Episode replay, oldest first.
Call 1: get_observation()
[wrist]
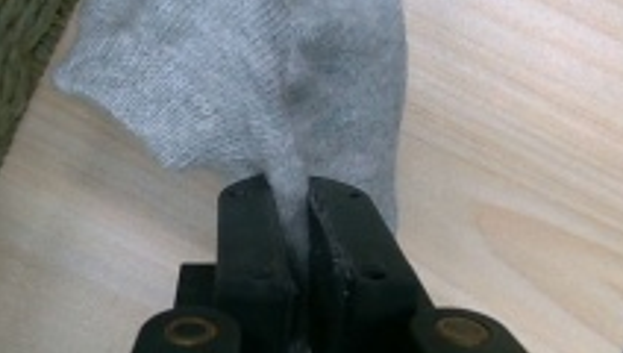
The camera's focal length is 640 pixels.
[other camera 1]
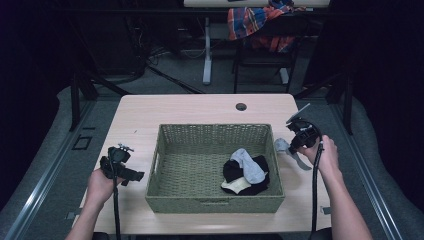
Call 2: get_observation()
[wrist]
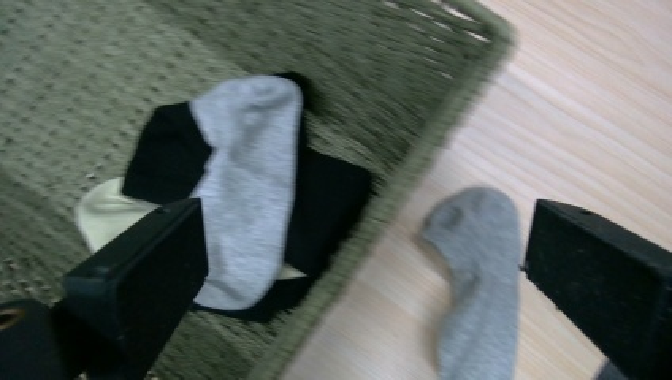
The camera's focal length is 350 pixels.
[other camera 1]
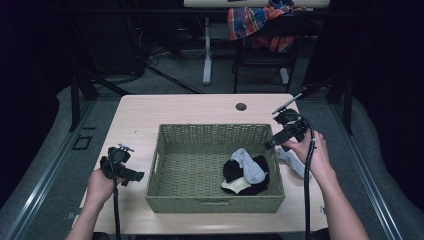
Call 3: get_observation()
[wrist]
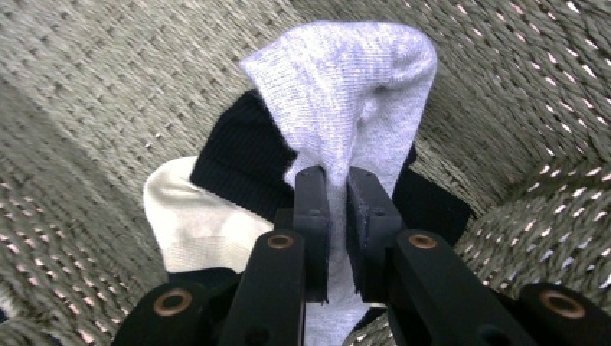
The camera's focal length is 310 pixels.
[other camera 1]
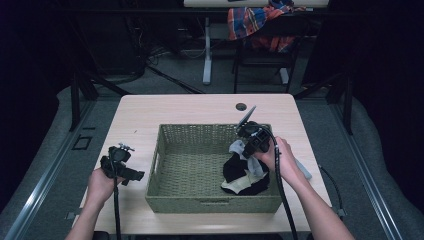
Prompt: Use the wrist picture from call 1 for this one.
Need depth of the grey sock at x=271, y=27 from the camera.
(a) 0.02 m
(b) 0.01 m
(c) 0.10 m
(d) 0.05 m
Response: c

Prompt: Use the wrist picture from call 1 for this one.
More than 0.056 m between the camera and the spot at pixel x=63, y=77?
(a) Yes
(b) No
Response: a

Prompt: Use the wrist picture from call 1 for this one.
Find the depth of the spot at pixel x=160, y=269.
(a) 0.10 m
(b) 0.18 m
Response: b

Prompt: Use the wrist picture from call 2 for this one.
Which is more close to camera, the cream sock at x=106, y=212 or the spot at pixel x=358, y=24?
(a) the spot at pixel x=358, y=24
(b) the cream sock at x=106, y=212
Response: a

